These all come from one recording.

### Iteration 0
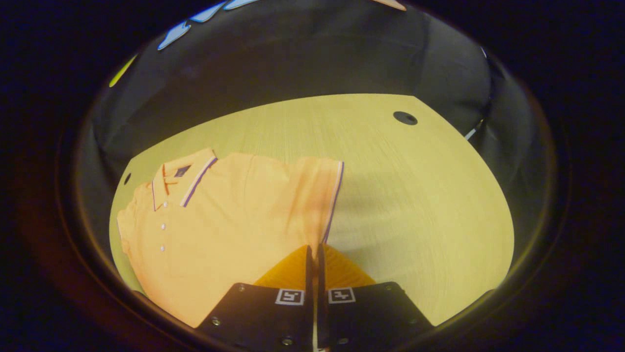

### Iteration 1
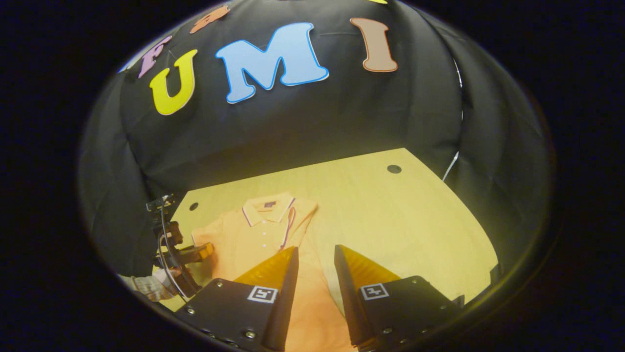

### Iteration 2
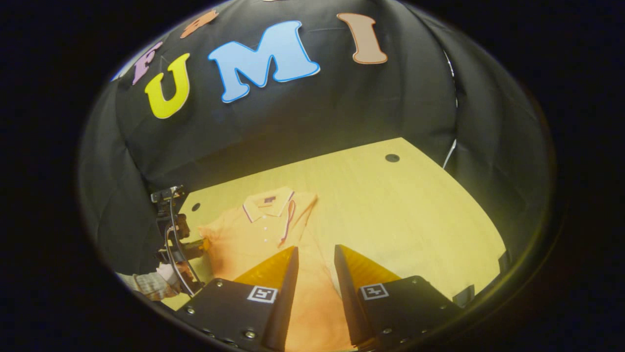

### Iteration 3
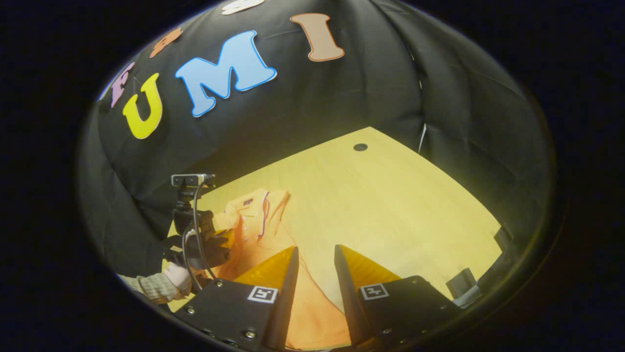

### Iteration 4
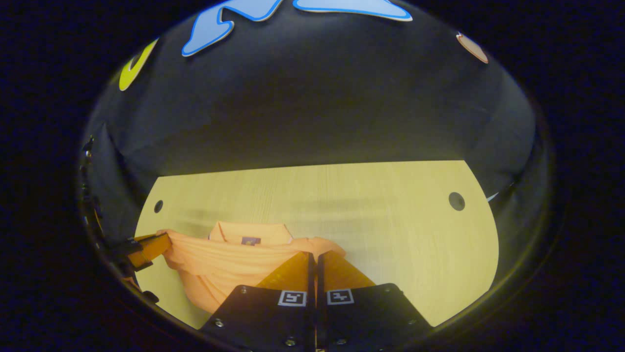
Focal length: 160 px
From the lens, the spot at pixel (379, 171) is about 36.4 centimeters away.
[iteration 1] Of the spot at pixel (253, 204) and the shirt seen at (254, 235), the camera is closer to the shirt seen at (254, 235).
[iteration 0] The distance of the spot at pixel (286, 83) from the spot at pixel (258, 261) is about 41.5 centimeters.
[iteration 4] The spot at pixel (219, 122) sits 27.9 centimeters from the camera.
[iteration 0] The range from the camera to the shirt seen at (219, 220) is 16.5 centimeters.
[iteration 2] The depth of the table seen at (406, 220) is 31.0 centimeters.
